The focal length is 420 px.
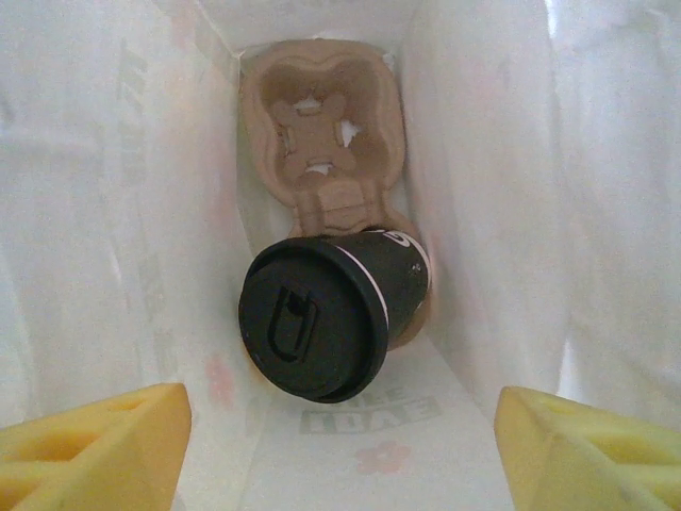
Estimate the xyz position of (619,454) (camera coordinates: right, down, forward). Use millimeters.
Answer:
(49, 35, 72)

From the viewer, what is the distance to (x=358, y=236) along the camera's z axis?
245mm

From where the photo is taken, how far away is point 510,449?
8.8 cm

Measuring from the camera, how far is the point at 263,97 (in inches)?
10.43

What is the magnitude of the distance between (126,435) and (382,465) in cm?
14.0

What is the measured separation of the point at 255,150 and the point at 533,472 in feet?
0.789

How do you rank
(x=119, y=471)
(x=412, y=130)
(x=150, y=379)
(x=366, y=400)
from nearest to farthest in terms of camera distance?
1. (x=119, y=471)
2. (x=150, y=379)
3. (x=366, y=400)
4. (x=412, y=130)

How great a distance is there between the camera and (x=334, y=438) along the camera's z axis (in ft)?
0.674

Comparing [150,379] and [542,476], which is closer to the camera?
[542,476]

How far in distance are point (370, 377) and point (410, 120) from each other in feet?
0.546

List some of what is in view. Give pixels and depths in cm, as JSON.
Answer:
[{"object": "takeout coffee", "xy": [330, 309], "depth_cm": 19.4}, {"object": "brown pulp cup carrier", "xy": [321, 133], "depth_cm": 28.7}]

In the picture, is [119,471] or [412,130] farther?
[412,130]

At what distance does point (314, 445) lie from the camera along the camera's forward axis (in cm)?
20.2

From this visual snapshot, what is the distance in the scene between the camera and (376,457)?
188 millimetres

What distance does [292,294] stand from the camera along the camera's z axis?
7.83 inches

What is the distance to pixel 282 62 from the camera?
259mm

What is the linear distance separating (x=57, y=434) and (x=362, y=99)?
24.8 cm

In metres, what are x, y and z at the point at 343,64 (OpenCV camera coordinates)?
(0.003, -0.122, 0.266)
